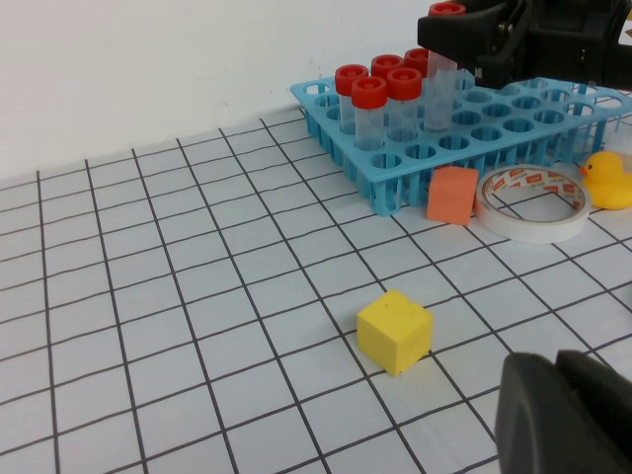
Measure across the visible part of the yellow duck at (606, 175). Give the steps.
True size ≈ 4.8 cm
Edge pixels: (606, 151), (606, 208)
Size in the image = 208 - 151 = 57 px
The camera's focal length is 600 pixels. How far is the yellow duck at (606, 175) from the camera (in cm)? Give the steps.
Distance from the camera = focal length * true size / size in the image = 600 * 4.8 / 57 = 50.5 cm
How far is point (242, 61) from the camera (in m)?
0.652
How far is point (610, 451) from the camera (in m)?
0.080
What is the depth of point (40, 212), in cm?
56.0
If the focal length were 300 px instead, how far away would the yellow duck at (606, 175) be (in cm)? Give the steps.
Distance from the camera = focal length * true size / size in the image = 300 * 4.8 / 57 = 25.3 cm
